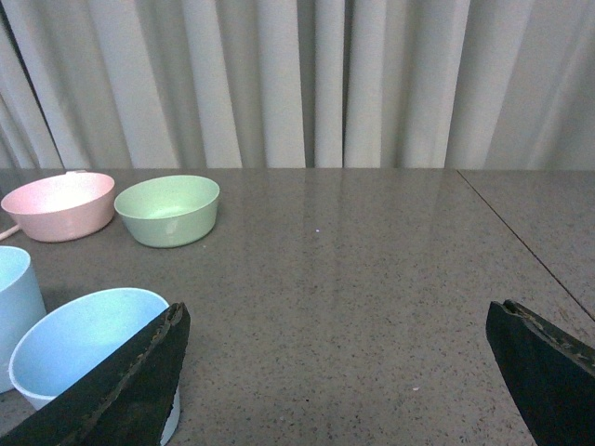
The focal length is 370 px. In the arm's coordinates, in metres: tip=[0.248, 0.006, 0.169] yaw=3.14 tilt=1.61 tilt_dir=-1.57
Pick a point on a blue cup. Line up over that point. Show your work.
Blue cup: at (21, 302)
Spot straight below the gripper: below the picture
Offset right in the picture ~ -0.196 m
Offset up in the picture ~ 0.115 m
Picture right, in the arm's axes = (cos(yaw), sin(yaw)) = (cos(3.14), sin(3.14)) = (-1.000, 0.002)
Picture up, in the arm's axes = (-sin(yaw), cos(yaw)) = (-0.002, -1.000)
Move = offset right * picture right + offset up * picture up = -0.196 * (-1.000, 0.002) + 0.115 * (-0.002, -1.000) = (0.196, -0.115) m
New position = tip + move = (0.248, 0.006) + (0.196, -0.115) = (0.444, -0.109) m
Distance to move = sqrt(0.196**2 + (-0.115)**2) = 0.227 m
Lined up before the move (within 0.02 m)? 0.227 >= 0.02, so no
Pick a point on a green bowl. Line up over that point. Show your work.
Green bowl: at (187, 214)
Spot straight below the gripper: below the picture
Offset right in the picture ~ -0.131 m
Offset up in the picture ~ 0.280 m
Picture right, in the arm's axes = (cos(yaw), sin(yaw)) = (cos(3.14), sin(3.14)) = (-1.000, 0.002)
Picture up, in the arm's axes = (-sin(yaw), cos(yaw)) = (-0.002, -1.000)
Move = offset right * picture right + offset up * picture up = -0.131 * (-1.000, 0.002) + 0.280 * (-0.002, -1.000) = (0.130, -0.280) m
New position = tip + move = (0.248, 0.006) + (0.130, -0.280) = (0.378, -0.274) m
Distance to move = sqrt(0.130**2 + (-0.280)**2) = 0.309 m
Lined up before the move (within 0.02 m)? 0.309 >= 0.02, so no
